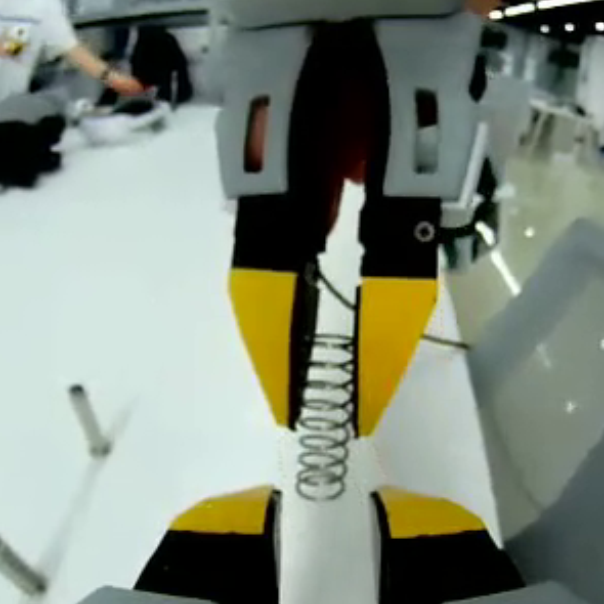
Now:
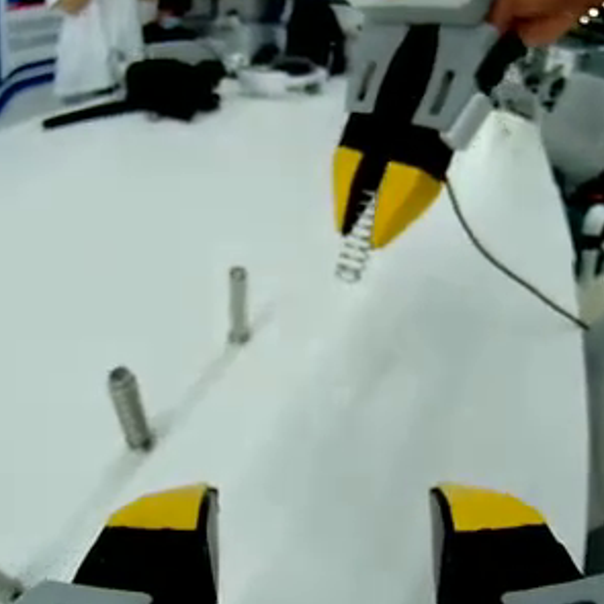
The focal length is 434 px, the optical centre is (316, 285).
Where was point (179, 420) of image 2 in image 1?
[63, 557]
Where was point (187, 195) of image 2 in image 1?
[33, 281]
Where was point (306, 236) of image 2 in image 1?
[156, 308]
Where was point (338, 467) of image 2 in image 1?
hidden
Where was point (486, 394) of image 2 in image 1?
[371, 453]
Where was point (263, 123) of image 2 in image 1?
[109, 175]
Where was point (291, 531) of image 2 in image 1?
out of view
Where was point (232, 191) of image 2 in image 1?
[77, 267]
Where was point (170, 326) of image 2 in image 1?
[34, 448]
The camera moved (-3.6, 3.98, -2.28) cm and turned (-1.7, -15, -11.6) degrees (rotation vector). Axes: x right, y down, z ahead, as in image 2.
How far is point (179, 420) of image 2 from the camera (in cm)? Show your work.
Same point in image 1: (63, 557)
Lens distortion: too large to triangulate
Depth by eye ≈ 24.3 cm
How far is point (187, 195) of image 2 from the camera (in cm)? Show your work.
Same point in image 1: (33, 281)
Lens distortion: too large to triangulate
Depth by eye ≈ 51.2 cm
